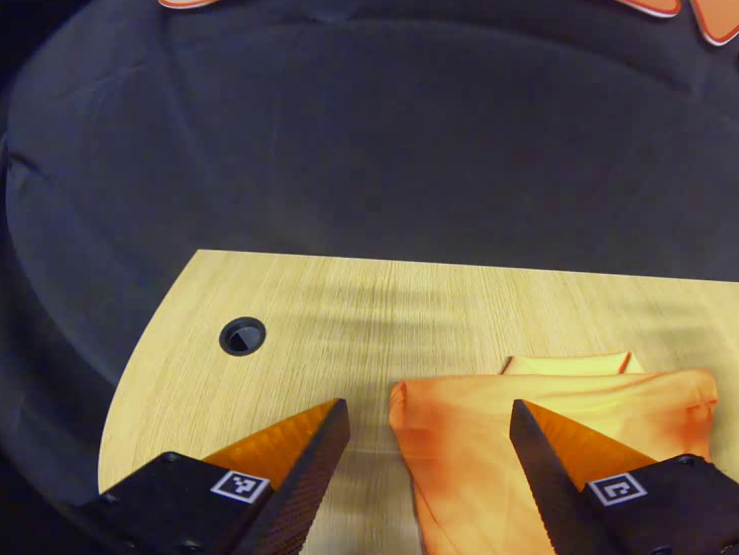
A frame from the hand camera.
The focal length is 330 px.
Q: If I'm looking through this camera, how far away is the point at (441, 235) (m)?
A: 0.369 metres
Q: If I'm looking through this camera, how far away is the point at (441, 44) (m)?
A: 0.198 metres
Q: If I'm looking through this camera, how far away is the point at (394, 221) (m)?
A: 0.364 metres
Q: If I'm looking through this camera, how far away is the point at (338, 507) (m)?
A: 0.194 metres
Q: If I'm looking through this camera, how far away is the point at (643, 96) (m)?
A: 0.174 metres
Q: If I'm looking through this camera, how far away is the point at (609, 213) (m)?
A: 0.289 metres
